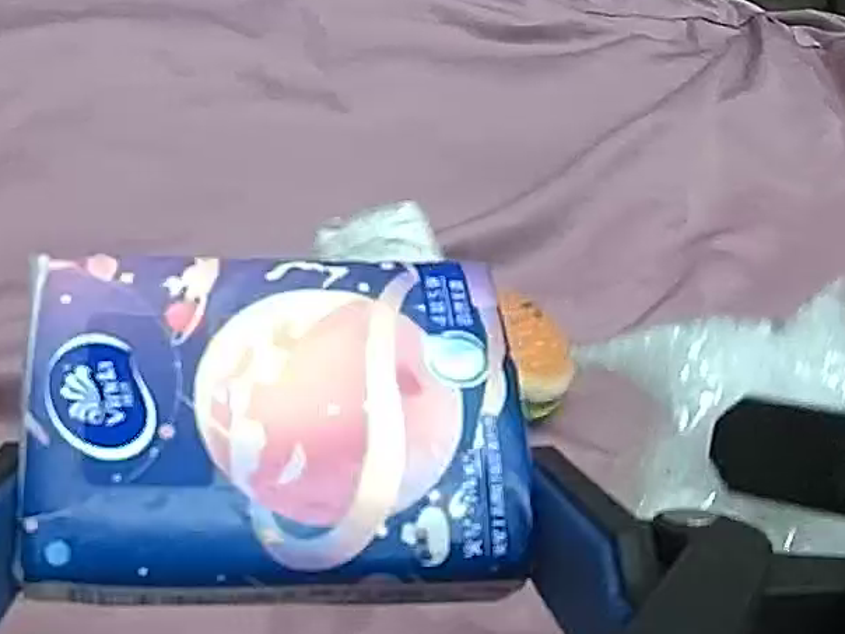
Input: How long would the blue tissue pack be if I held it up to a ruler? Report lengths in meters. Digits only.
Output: 0.066
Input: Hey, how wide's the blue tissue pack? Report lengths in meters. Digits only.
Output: 0.046
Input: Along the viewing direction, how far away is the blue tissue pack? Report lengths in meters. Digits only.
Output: 0.132
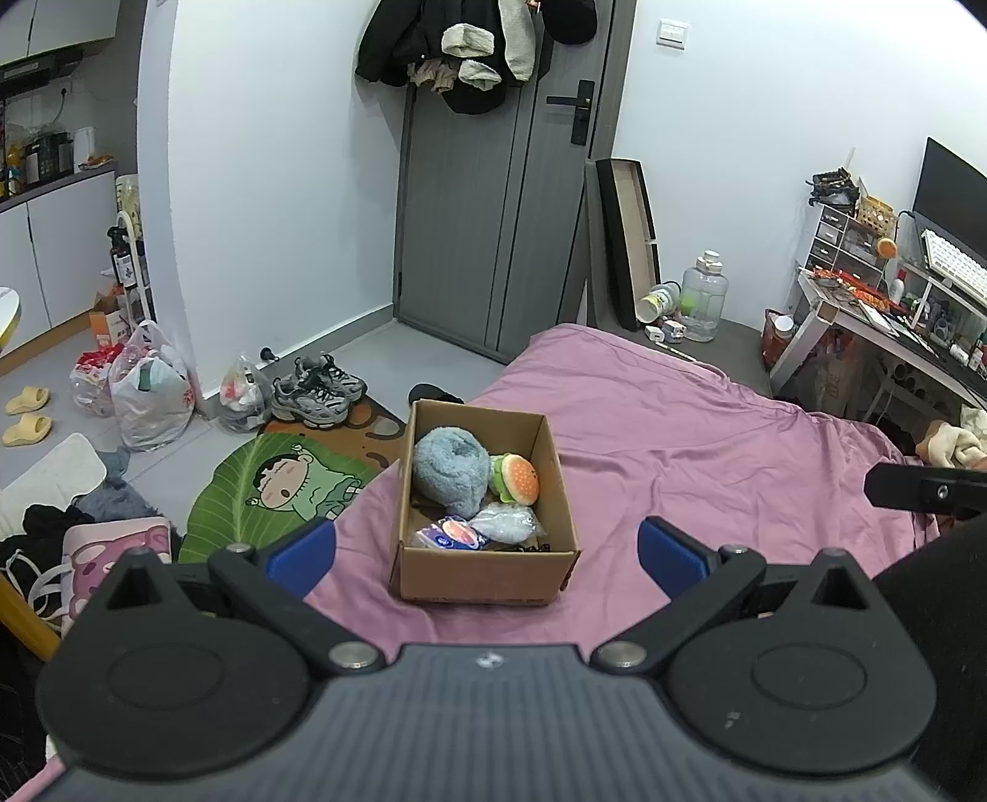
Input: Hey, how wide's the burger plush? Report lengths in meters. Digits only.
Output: 0.053
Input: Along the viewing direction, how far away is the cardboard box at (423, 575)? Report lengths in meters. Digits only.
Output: 0.385
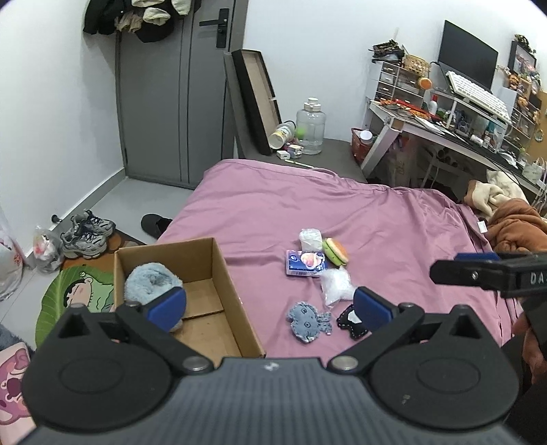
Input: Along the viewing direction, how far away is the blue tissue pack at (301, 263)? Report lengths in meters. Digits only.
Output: 0.457
